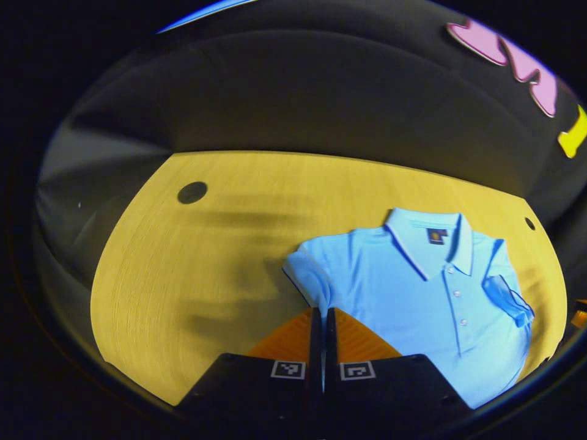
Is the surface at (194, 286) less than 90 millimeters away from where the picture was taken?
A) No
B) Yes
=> A) No
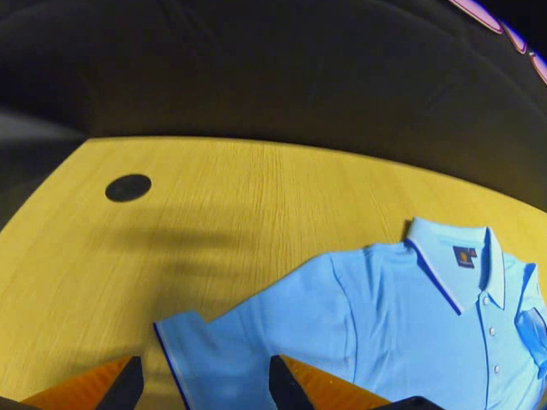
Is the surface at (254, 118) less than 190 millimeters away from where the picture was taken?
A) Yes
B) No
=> B) No
